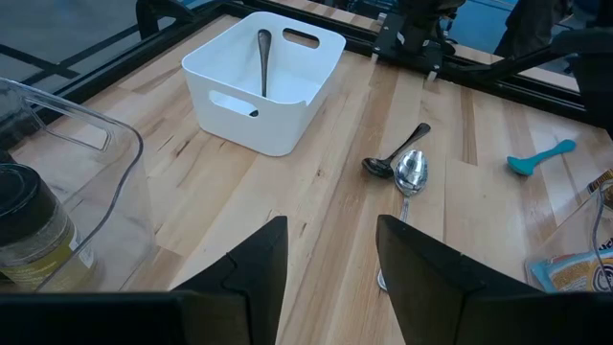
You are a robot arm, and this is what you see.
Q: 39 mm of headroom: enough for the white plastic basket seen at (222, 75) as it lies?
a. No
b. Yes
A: a
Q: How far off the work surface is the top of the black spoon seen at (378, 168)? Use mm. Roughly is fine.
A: 17 mm
